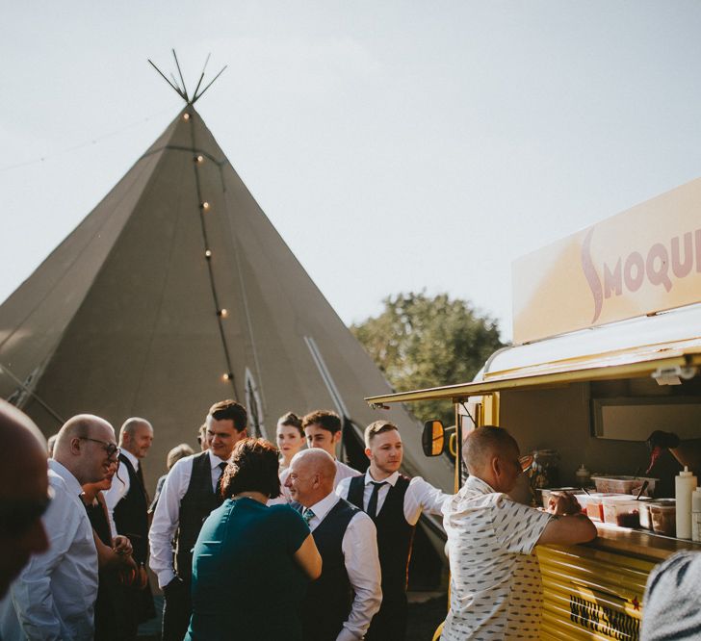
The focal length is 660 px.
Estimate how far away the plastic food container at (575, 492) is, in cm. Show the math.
Edges: (539, 499), (587, 498)
Actual size ≈ 24.8 cm
Size in pixels = √((587 - 539)² + (499 - 498)²) = 48 px
Distance from the camera = focal length · actual size / size in pixels = 660 · 24.8 / 48 = 341.0 cm
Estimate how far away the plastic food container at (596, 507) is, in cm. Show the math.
Edges: (576, 495), (614, 495)
Actual size ≈ 18.2 cm
Size in pixels = 614 - 576 = 38 px
Distance from the camera = focal length · actual size / size in pixels = 660 · 18.2 / 38 = 316.1 cm
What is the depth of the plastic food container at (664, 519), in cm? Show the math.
Edges: (663, 500), (663, 535)
Actual size ≈ 14.5 cm
Size in pixels = 535 - 500 = 35 px
Distance from the camera = focal length · actual size / size in pixels = 660 · 14.5 / 35 = 273.4 cm
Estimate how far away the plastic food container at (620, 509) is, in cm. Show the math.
Edges: (602, 511), (638, 511)
Actual size ≈ 16.3 cm
Size in pixels = 638 - 602 = 36 px
Distance from the camera = focal length · actual size / size in pixels = 660 · 16.3 / 36 = 298.8 cm
